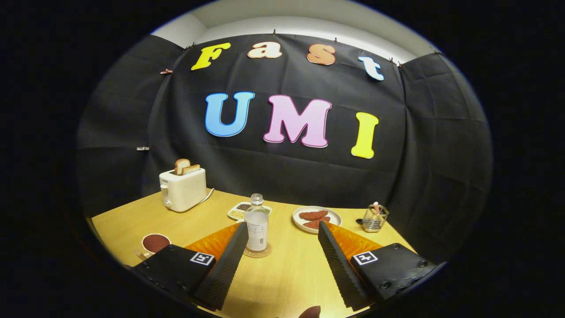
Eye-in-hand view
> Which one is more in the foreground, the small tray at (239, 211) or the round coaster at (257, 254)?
The round coaster
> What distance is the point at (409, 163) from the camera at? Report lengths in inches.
About 26.4 in
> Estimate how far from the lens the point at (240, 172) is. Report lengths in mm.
About 800 mm
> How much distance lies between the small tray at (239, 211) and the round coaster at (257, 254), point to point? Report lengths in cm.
About 24.2 cm
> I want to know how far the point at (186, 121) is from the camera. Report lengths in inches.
About 30.4 in
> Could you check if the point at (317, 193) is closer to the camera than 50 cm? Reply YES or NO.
NO
